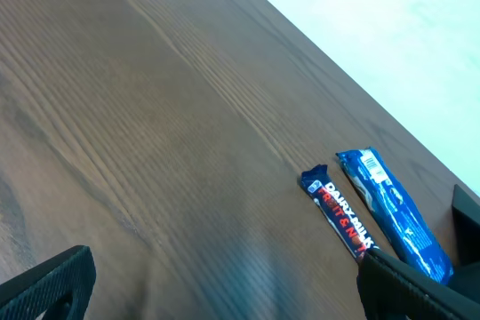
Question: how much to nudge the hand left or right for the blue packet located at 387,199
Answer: Right by 187 mm.

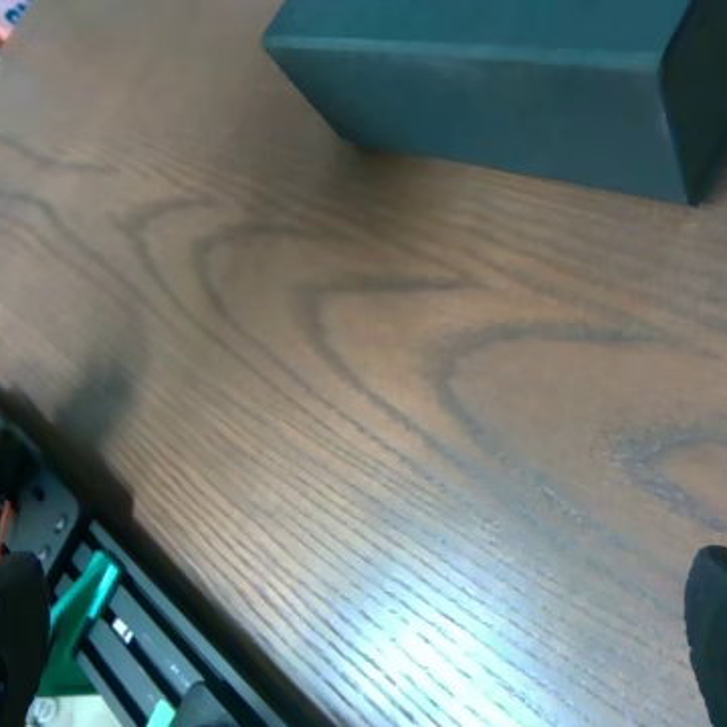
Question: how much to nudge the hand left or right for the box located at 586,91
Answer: Right by 78 mm.

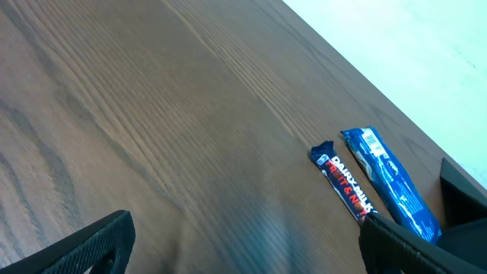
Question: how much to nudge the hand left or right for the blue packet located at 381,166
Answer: Right by 184 mm.

